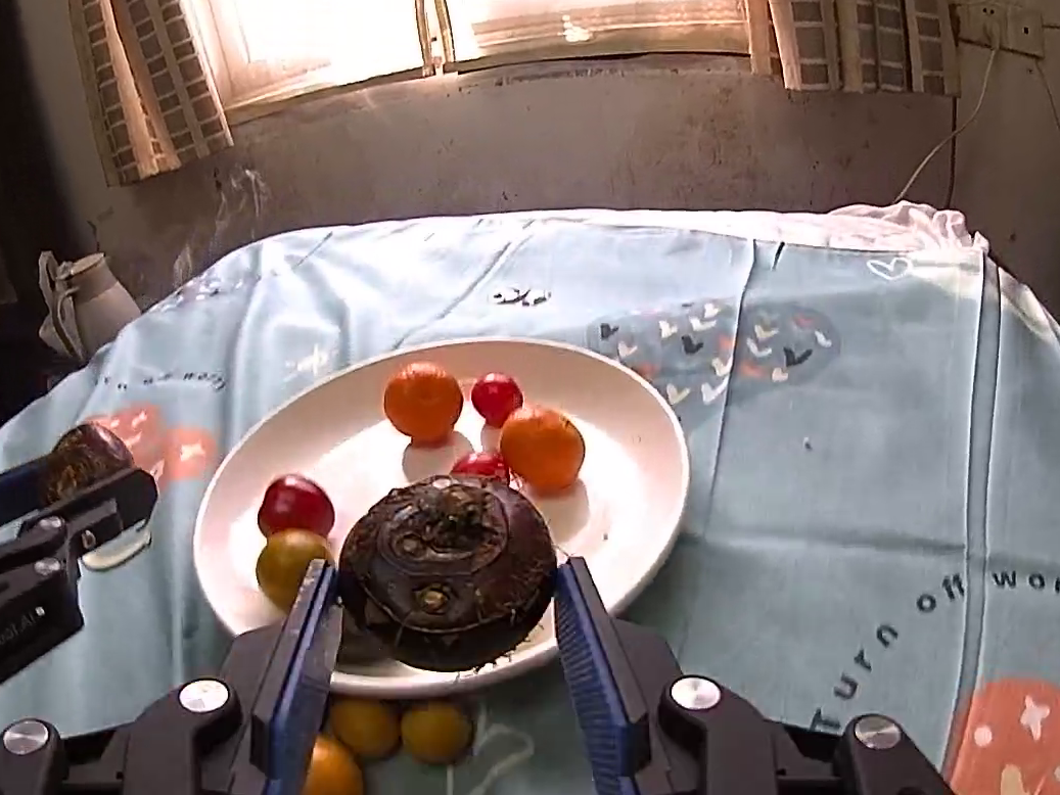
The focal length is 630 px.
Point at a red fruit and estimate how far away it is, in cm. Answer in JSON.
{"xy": [293, 505], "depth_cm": 30.5}
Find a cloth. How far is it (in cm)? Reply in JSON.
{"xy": [929, 527], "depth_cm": 22.9}
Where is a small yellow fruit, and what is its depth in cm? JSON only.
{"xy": [435, 731], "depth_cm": 21.5}
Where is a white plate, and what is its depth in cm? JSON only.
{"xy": [616, 518], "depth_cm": 29.6}
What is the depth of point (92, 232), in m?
1.459
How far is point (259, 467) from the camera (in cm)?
36.6
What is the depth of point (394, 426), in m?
0.377
